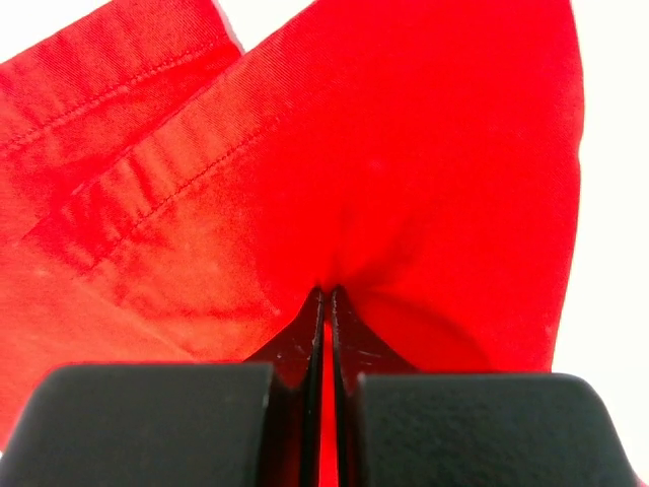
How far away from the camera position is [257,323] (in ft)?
0.506

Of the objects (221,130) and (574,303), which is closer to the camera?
(221,130)

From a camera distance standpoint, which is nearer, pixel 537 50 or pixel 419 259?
pixel 537 50

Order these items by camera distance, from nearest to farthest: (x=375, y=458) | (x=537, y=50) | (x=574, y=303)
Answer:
(x=375, y=458), (x=537, y=50), (x=574, y=303)

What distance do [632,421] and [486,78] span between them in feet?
0.695

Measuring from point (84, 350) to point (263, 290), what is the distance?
7.9 cm

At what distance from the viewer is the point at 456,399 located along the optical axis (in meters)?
0.032

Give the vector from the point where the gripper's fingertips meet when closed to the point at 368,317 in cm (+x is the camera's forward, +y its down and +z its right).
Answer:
(0.3, 0.9, 1.6)

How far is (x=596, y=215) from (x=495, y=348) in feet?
0.214

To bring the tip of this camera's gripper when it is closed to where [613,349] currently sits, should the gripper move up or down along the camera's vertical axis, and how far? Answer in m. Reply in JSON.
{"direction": "down", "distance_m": 0.031}

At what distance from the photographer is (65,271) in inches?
5.48

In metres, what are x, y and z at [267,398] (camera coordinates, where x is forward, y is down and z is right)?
(0.034, 0.013, -0.005)

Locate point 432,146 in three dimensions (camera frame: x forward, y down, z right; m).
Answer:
(0.129, -0.032, 0.033)

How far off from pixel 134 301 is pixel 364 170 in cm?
9.6

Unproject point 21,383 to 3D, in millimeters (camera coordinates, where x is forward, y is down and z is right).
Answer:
(163, 57, -128)

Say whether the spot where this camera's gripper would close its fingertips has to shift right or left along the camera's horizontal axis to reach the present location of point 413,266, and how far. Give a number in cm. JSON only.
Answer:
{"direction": "right", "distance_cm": 3.2}

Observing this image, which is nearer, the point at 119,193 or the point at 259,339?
the point at 119,193

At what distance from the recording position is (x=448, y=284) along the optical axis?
5.95 inches

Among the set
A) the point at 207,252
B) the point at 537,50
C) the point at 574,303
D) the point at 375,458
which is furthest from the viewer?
the point at 574,303

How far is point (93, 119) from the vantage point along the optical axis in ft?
0.396

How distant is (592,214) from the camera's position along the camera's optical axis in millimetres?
148

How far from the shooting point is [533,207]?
14.1cm

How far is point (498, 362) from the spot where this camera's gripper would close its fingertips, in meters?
0.083

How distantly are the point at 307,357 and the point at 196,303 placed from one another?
80mm

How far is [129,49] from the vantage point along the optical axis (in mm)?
113

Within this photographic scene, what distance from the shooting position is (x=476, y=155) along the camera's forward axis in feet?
0.431

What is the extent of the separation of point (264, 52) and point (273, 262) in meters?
0.068
